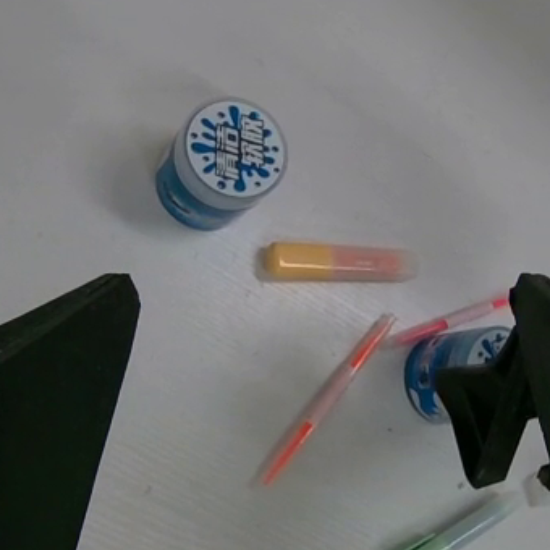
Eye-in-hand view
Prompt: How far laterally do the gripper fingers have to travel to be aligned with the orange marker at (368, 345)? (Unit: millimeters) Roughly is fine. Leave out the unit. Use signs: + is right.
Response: +20

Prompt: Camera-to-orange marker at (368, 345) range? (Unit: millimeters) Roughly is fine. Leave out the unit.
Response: 444

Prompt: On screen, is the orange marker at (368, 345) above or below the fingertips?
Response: below

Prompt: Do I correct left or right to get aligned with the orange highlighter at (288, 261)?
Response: left

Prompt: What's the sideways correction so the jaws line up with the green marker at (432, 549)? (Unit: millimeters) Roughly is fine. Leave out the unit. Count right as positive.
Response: +61

